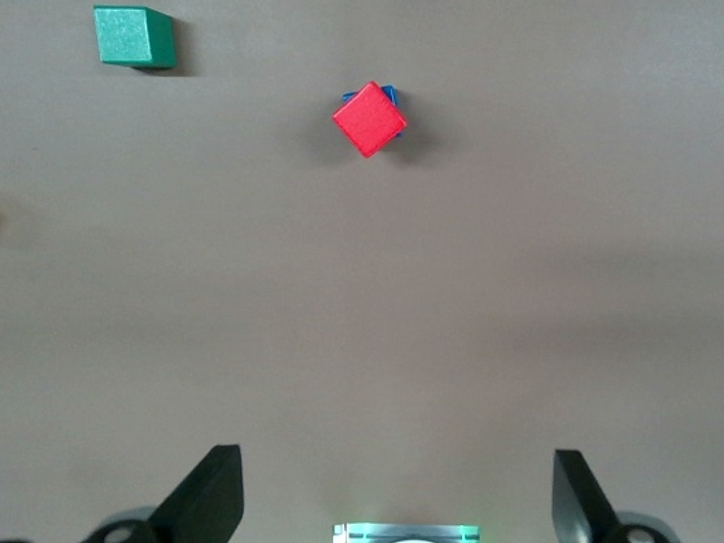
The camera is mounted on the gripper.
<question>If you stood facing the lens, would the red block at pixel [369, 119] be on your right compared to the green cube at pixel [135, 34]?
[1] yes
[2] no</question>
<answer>2</answer>
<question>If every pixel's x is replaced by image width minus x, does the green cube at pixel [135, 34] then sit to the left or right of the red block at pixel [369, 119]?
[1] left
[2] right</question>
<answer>2</answer>
